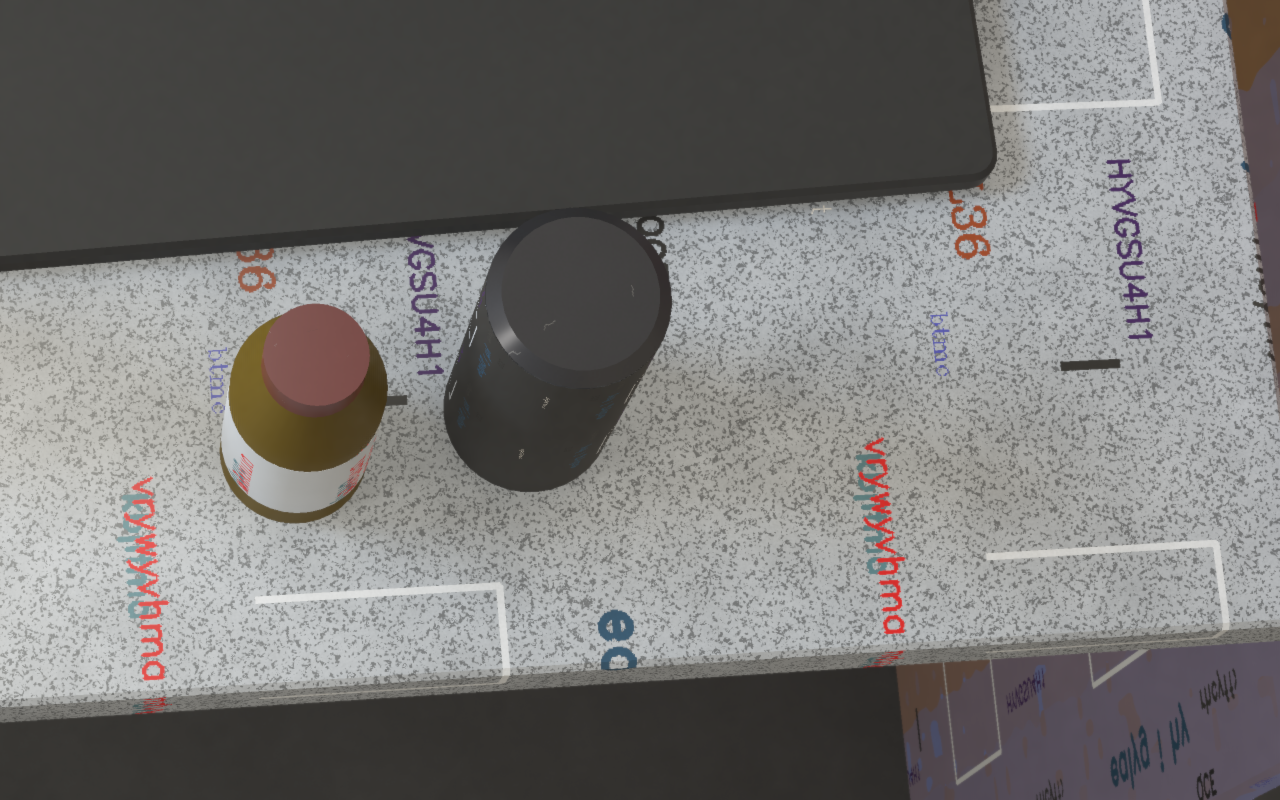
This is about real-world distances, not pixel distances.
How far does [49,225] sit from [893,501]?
27.8 cm

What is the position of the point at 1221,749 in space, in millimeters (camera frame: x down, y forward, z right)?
(139, 1523, 232)

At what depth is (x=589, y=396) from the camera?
1.078m

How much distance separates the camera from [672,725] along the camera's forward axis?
2.060 meters

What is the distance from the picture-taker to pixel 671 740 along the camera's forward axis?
205.8cm

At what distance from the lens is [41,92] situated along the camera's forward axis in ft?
3.907

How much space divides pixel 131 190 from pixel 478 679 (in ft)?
0.611

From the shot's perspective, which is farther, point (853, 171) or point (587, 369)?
point (853, 171)

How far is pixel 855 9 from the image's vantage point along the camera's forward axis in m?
1.238

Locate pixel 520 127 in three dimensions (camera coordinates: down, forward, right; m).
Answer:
(-0.086, 1.211, -0.038)

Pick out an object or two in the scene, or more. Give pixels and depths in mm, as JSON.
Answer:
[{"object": "can", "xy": [555, 348], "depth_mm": 1066}]

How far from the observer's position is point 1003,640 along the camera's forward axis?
1204mm

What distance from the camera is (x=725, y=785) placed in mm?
2056

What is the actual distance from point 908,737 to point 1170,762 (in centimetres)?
48.0

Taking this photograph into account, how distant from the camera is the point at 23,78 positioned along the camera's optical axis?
1.191 m

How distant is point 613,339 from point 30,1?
0.817 feet

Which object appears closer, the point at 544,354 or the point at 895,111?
the point at 544,354
